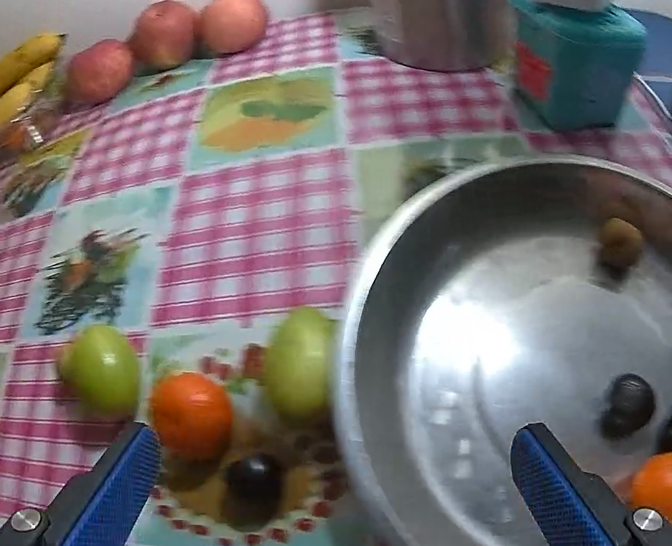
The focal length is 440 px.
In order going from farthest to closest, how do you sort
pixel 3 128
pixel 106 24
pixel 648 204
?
pixel 106 24 → pixel 3 128 → pixel 648 204

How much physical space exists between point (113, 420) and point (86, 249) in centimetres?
13.9

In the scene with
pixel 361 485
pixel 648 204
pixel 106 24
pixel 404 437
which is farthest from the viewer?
pixel 106 24

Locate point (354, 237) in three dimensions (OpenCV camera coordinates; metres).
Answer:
(0.010, -0.020, 0.249)

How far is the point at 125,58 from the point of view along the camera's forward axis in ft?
1.29

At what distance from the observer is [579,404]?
0.18m

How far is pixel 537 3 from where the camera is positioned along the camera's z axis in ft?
0.74

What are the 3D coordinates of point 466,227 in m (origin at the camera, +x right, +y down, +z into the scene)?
(0.068, -0.025, 0.224)

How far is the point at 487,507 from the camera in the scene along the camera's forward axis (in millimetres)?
160

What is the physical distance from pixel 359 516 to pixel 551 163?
20.3 cm

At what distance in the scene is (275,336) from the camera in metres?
0.19

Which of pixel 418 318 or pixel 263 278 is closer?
pixel 418 318

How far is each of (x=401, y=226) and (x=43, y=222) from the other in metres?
0.30

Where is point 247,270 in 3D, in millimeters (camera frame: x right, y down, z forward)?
(-51, -1, 249)

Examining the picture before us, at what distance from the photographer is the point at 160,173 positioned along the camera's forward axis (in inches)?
12.30

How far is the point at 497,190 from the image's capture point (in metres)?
0.22

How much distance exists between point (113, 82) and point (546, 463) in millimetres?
489

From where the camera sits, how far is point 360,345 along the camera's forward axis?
182 mm

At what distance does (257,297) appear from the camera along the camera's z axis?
0.24 meters

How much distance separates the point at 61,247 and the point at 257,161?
16.7cm

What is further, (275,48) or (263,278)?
(275,48)

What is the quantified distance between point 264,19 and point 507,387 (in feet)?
1.31
